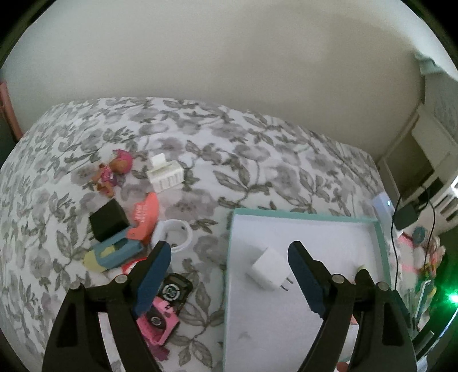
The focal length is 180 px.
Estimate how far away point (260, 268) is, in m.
0.186
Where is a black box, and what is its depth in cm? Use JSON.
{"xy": [109, 220], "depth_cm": 18.8}
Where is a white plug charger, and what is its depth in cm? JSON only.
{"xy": [270, 269], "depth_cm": 18.7}
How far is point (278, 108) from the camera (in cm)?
42.6
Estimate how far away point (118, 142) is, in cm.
29.8
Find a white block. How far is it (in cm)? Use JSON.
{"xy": [166, 174], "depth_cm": 23.6}
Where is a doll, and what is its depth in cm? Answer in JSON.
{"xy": [114, 172], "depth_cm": 23.6}
